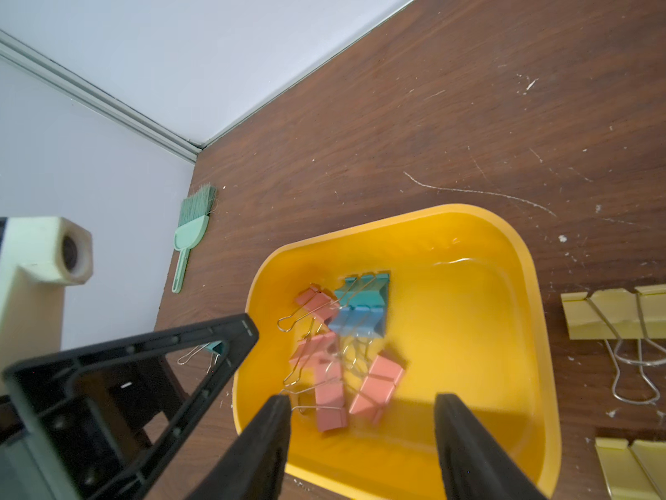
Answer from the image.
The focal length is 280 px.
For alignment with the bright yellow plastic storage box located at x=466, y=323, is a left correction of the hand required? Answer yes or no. no
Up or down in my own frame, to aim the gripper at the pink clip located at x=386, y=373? down
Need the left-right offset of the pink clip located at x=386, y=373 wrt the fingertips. right: 3.0 cm
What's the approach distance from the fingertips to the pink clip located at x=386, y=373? about 10.2 cm
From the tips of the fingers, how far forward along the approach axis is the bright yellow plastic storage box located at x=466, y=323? about 11.0 cm
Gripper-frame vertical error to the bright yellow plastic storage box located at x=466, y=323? down: 5.6 cm
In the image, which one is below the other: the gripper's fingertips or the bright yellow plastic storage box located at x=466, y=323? the gripper's fingertips
